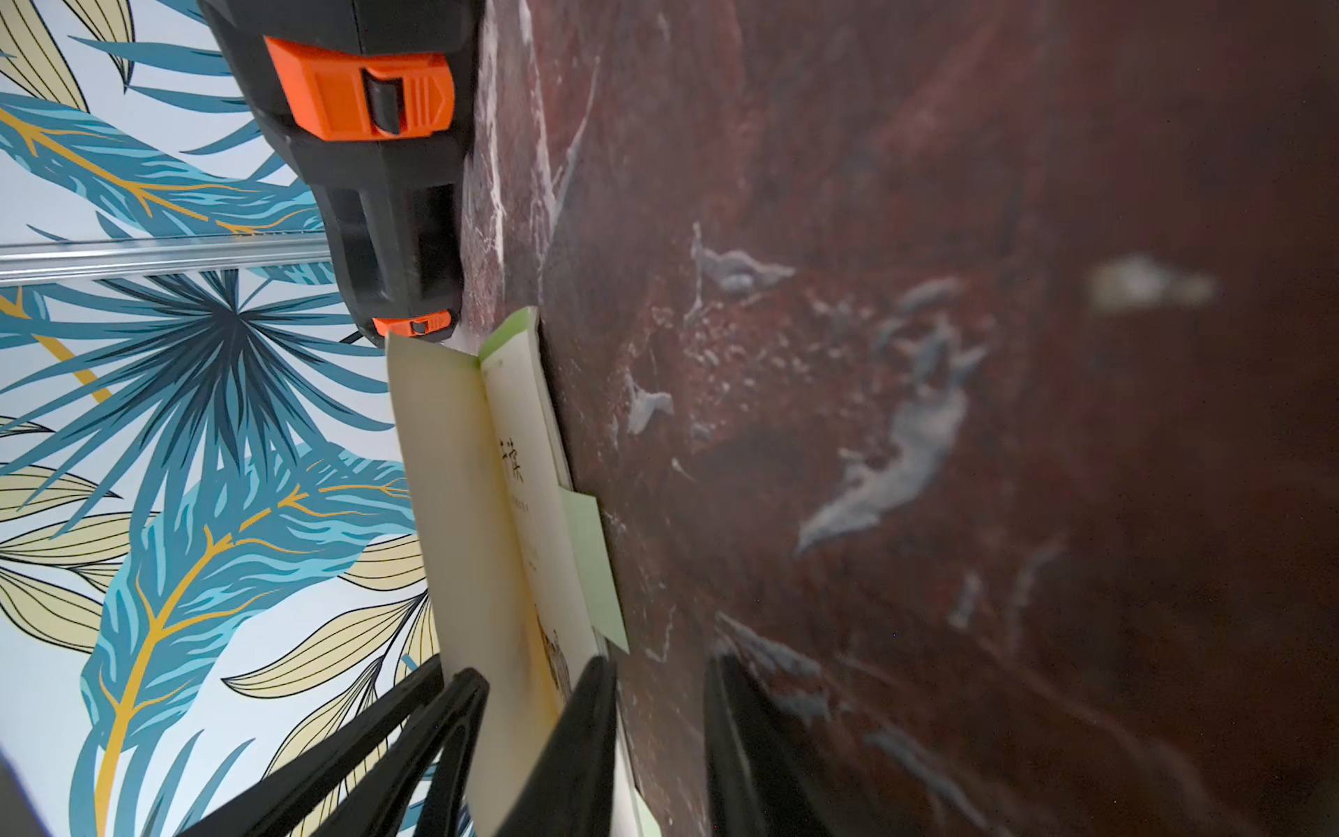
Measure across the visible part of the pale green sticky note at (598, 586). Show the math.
True span ≈ 5.1 cm
Endpoints: (577, 493), (610, 640)
Apparent span = √((610 - 577)² + (640 - 493)²) = 151 px
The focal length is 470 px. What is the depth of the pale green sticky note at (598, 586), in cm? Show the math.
Distance from the camera = focal length × true span / apparent span = 470 × 5.1 / 151 = 15.9 cm
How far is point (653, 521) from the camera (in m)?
0.116
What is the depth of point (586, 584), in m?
0.172
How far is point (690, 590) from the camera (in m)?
0.105
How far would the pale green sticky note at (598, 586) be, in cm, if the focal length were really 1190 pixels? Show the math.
Distance from the camera = focal length × true span / apparent span = 1190 × 5.1 / 151 = 40.2 cm
